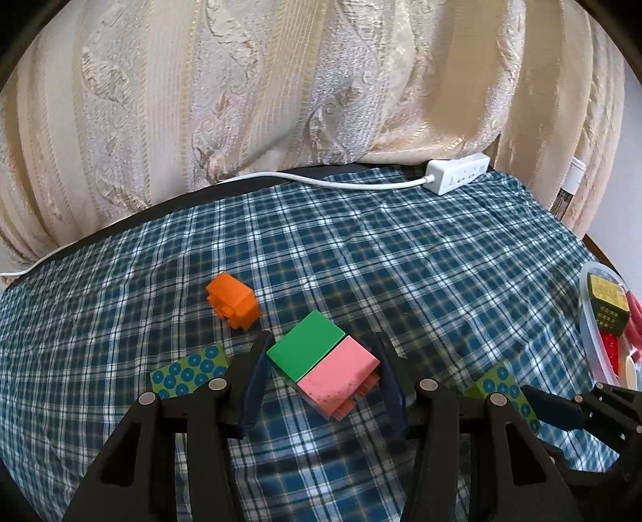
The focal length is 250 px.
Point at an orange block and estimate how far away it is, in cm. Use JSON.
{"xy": [232, 300], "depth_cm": 15.5}
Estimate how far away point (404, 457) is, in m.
0.11
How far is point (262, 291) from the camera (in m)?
0.20
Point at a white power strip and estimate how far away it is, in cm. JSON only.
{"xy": [451, 174], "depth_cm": 29.4}
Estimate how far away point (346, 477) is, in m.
0.10
